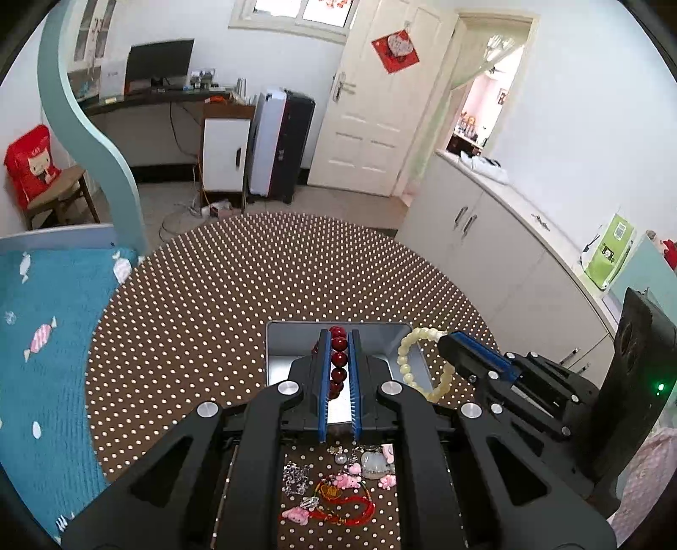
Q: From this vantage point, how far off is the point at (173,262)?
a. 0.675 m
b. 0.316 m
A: b. 0.316 m
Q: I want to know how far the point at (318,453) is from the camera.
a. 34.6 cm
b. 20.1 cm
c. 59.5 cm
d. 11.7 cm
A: b. 20.1 cm
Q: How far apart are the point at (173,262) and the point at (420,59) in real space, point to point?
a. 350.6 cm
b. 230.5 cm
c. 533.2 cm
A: b. 230.5 cm
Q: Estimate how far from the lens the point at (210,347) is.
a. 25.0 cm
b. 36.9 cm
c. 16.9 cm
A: a. 25.0 cm
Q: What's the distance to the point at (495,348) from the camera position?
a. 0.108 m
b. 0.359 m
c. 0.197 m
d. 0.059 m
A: b. 0.359 m
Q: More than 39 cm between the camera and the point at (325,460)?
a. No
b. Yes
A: a. No
